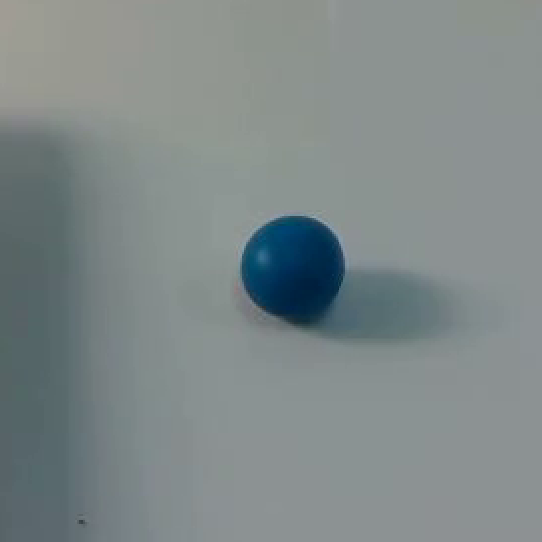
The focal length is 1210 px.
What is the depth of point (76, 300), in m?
0.550
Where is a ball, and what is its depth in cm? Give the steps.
Pixel: (292, 267)
Opposite edges: (242, 250), (342, 284)
Apparent size = sqrt((342 - 242)**2 + (284 - 250)**2) = 106 px
Physical size ~ 4.5 cm
Depth = focal length * physical size / apparent size = 1210 * 4.5 / 106 = 51.4 cm
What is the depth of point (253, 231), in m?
0.576
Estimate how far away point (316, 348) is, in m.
0.525
